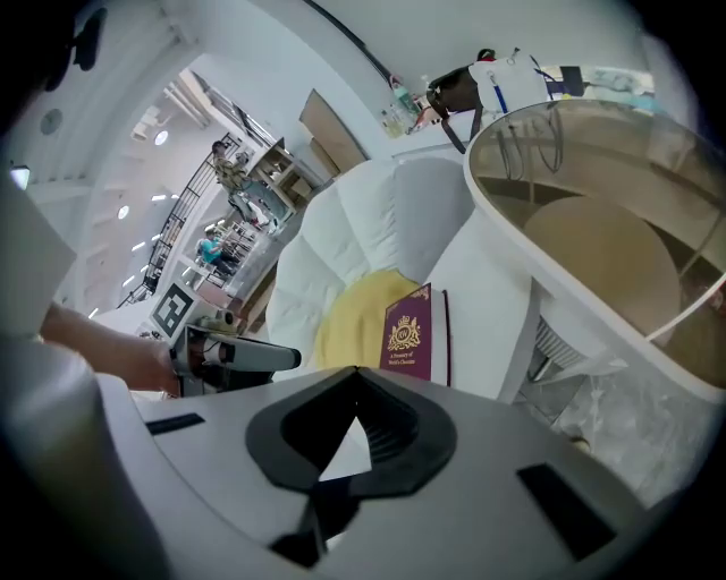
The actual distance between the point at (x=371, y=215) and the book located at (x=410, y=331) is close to sixteen inches.
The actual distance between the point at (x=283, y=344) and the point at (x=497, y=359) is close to twenty-seven inches.
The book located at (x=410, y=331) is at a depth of eleven inches.
